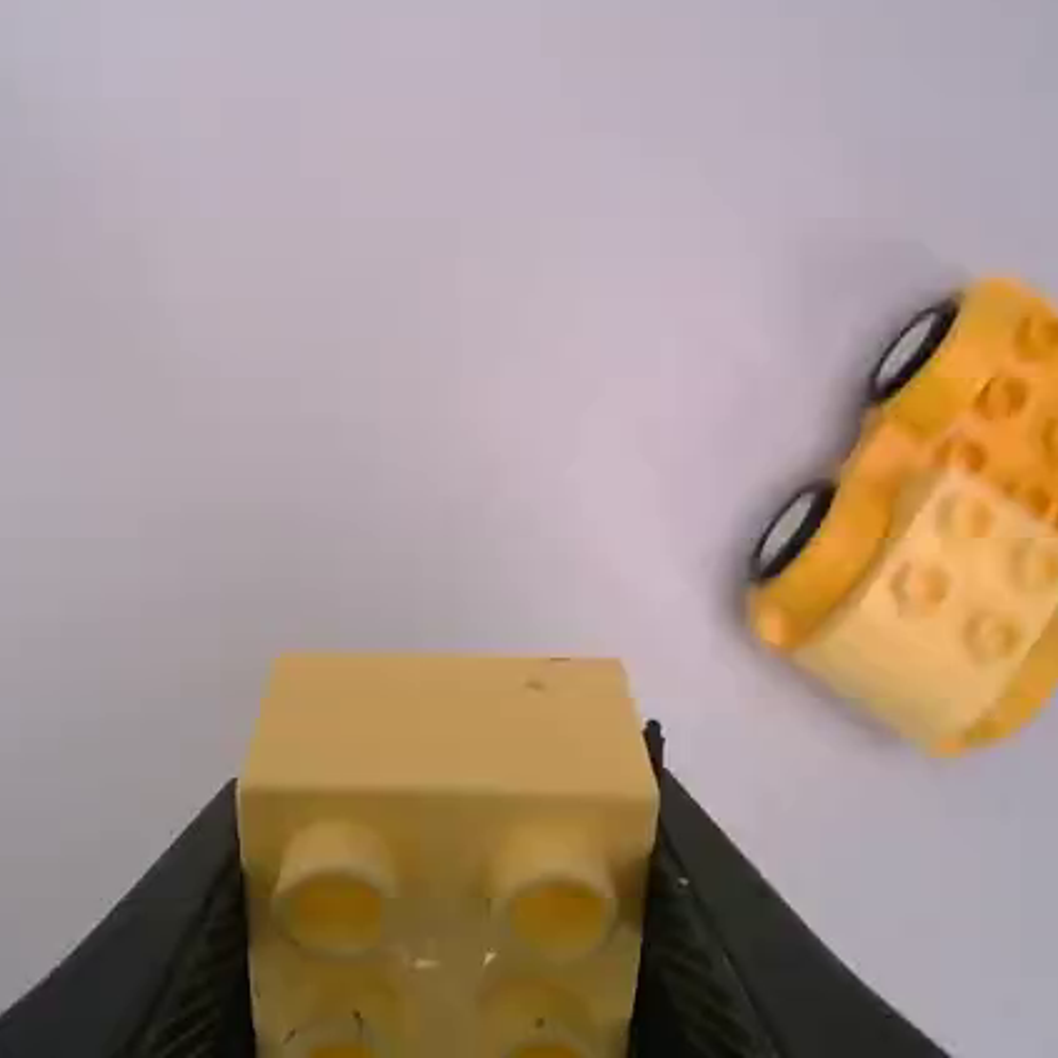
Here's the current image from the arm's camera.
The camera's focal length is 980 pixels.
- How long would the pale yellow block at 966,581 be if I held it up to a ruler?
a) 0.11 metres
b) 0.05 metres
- b
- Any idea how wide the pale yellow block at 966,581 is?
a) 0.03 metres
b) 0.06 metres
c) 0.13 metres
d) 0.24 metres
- a
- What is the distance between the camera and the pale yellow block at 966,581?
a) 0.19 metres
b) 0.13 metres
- a
